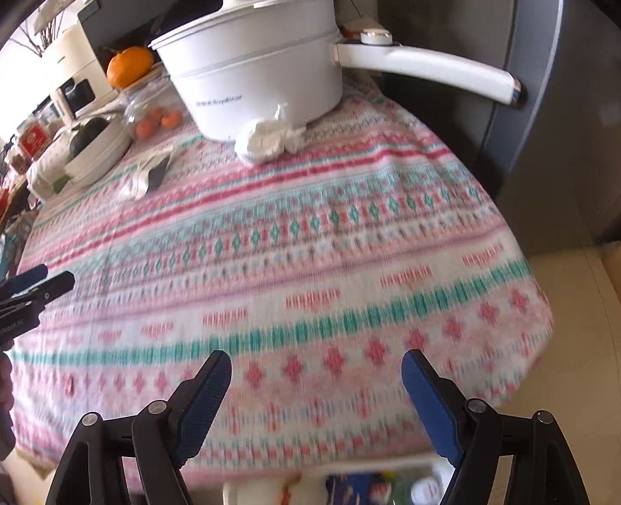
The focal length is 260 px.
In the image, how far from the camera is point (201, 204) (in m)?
0.26

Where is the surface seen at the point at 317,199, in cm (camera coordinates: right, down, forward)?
(0.6, -4.9, 23.8)

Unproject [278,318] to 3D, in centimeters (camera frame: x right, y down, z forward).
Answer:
(-2.3, 4.7, 18.4)

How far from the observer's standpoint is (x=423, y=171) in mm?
240

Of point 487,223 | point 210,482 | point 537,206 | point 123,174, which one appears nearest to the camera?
point 210,482

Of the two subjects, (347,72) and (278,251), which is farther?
(347,72)

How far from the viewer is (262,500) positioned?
185 mm

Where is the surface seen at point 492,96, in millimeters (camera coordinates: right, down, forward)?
(193, -178, 197)

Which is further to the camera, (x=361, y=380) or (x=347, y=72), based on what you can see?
(x=347, y=72)

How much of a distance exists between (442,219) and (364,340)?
0.12m

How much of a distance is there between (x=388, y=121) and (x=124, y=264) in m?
0.35

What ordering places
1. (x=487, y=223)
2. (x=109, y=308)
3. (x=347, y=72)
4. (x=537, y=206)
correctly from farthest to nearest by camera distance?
(x=347, y=72) > (x=537, y=206) > (x=109, y=308) > (x=487, y=223)

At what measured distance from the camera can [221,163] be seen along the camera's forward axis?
298 mm

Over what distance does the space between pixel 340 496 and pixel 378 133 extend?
0.42 metres

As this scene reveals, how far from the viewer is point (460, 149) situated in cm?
36.4

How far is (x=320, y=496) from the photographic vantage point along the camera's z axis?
213mm

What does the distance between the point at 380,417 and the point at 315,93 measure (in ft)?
1.04

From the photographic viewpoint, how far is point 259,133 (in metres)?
0.24

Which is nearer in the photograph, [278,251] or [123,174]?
[278,251]

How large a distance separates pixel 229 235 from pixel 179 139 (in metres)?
0.26

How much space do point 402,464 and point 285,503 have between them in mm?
194

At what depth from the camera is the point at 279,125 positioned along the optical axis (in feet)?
0.82

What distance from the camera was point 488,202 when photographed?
0.659 feet
